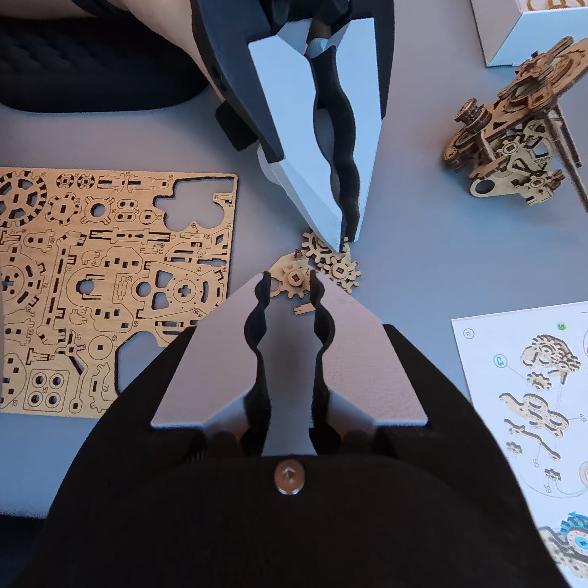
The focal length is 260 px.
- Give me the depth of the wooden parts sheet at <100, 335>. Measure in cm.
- 16.5 cm
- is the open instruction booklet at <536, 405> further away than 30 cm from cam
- no
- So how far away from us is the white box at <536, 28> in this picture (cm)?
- 17.3 cm
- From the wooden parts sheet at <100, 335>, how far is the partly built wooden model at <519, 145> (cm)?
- 26.9 cm
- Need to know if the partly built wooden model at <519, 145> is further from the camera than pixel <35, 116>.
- no
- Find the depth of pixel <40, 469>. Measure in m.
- 0.152 m
